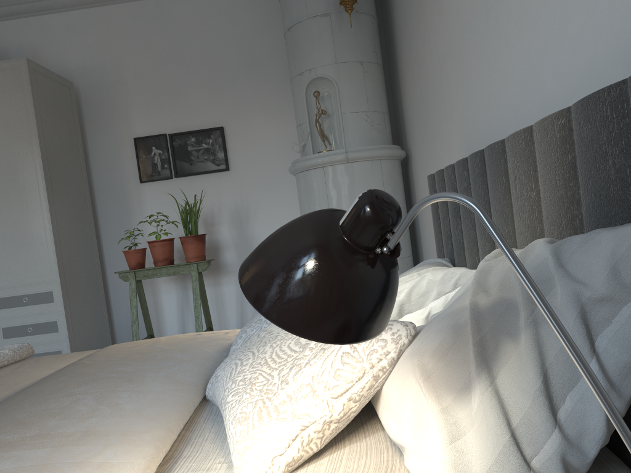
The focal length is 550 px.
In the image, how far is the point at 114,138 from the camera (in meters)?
4.14

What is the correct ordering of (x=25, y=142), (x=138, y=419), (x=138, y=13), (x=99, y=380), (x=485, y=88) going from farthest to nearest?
1. (x=138, y=13)
2. (x=25, y=142)
3. (x=485, y=88)
4. (x=99, y=380)
5. (x=138, y=419)

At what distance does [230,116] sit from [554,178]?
3.42 meters

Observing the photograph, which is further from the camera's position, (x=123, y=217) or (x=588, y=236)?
(x=123, y=217)

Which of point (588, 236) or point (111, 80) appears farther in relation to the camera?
point (111, 80)

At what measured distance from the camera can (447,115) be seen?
2.42 meters

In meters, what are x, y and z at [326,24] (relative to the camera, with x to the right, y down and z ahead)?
(0.07, -1.35, 3.34)

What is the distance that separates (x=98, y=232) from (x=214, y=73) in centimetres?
149

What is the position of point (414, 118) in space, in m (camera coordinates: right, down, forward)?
(0.59, -0.76, 3.26)

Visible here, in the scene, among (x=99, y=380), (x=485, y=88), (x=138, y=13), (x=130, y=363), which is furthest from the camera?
(x=138, y=13)

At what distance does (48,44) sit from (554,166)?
4.22m

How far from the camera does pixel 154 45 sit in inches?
161

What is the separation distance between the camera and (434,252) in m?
3.17

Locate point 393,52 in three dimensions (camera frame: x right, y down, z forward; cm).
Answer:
(53, -133, 374)

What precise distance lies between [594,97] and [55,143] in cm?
357

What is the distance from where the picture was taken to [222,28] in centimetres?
407

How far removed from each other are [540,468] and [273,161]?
143 inches

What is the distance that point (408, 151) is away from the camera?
364 centimetres

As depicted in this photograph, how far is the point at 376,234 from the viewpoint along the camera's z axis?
0.47m

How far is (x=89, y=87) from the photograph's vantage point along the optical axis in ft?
13.5

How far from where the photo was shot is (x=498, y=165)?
1.27 metres

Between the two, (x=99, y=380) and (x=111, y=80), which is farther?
(x=111, y=80)

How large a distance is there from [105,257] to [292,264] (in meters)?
4.03
